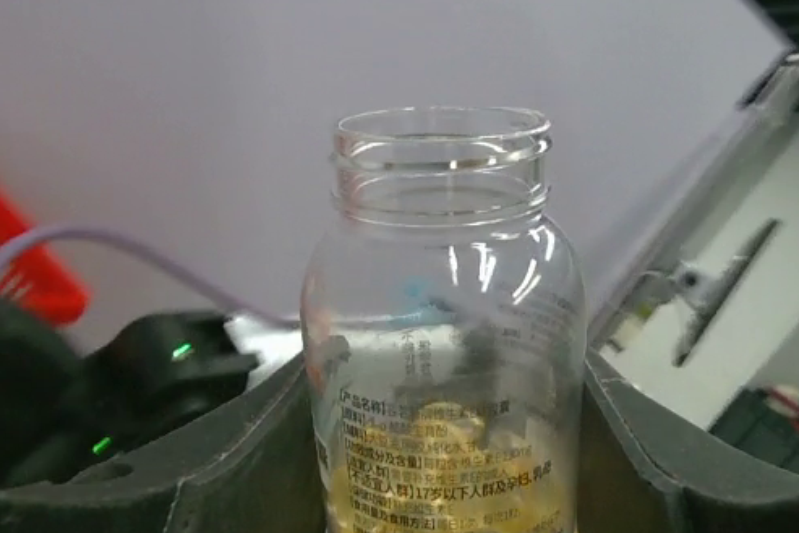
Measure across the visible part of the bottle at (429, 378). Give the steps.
Real size ≈ 4.6 cm
Opposite edges: (308, 378), (581, 378)
Apparent size = 581 − 308 = 273 px
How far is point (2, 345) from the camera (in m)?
0.307
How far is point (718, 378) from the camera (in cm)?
294.5
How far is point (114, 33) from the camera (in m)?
0.710
